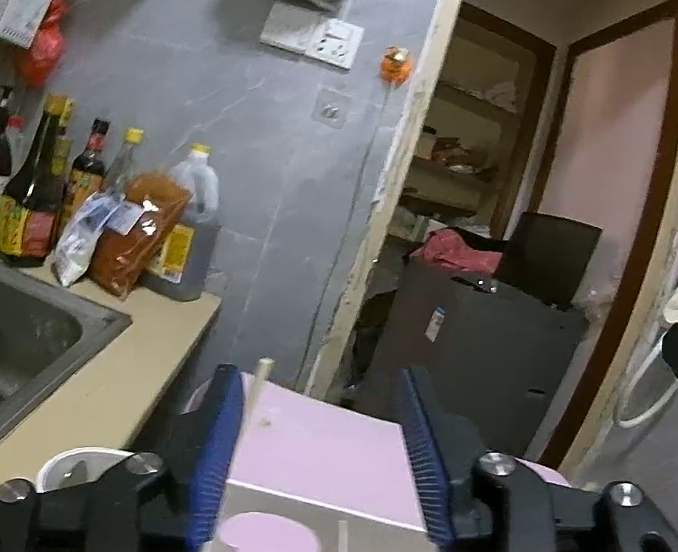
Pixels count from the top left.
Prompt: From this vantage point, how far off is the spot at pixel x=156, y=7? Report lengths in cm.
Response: 69.5

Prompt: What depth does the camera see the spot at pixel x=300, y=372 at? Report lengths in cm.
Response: 86.6

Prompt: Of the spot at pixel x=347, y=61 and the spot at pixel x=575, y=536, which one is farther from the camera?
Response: spot at pixel x=347, y=61

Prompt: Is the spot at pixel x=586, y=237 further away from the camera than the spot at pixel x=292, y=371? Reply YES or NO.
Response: YES

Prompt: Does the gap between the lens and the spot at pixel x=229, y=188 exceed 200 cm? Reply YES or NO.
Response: NO

